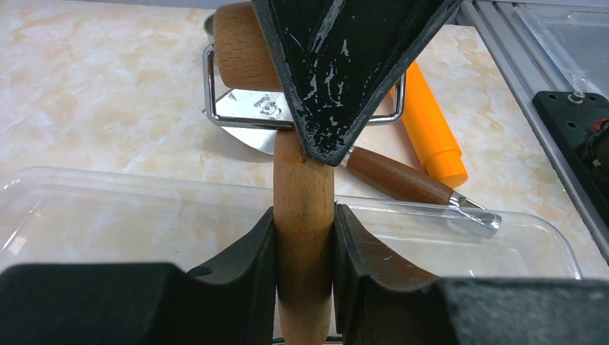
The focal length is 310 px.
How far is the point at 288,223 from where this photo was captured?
11.4 cm

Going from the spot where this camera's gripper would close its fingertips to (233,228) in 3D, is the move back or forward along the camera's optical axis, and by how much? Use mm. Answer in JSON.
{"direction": "forward", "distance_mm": 69}

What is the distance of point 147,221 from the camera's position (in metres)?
0.218

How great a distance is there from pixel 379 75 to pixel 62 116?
307mm

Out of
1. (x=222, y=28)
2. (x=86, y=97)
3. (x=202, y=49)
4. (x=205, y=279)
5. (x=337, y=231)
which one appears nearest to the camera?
(x=205, y=279)

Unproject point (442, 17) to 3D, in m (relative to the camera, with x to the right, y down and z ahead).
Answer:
(0.031, -0.036, 0.072)

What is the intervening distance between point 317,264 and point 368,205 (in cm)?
12.5

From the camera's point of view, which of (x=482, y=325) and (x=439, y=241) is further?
(x=439, y=241)

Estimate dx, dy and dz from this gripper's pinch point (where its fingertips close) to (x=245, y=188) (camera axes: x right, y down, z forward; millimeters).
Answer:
(-49, -7, 89)

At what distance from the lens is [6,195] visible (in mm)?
224

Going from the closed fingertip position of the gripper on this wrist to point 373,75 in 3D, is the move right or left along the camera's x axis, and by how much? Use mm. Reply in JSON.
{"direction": "right", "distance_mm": 18}

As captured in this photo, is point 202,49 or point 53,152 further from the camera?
point 202,49

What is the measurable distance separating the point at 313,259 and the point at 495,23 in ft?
1.489

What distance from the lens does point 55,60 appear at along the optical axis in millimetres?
323

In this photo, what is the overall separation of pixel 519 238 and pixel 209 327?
0.810ft

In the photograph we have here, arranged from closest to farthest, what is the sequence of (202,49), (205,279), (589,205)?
1. (205,279)
2. (589,205)
3. (202,49)

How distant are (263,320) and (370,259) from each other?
3.3 cm

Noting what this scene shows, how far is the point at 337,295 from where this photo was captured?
0.117 m

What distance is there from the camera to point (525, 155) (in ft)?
0.900

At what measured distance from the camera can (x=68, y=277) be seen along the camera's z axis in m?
0.034

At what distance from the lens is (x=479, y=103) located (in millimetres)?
314

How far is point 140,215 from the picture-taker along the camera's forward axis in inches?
8.68

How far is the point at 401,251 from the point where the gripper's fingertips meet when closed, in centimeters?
9.7

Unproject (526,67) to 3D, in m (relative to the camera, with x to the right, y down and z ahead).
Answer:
(0.251, -0.121, 0.355)

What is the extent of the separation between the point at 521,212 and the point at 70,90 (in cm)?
41.3

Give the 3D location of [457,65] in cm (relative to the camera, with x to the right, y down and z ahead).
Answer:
(17.0, -12.3, 35.4)

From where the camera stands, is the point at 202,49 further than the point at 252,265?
Yes
